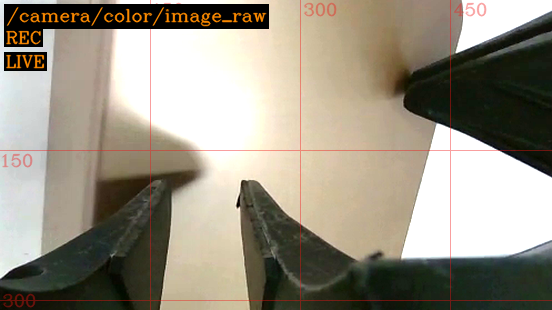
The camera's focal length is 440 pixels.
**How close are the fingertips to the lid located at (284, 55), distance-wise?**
5.9 cm

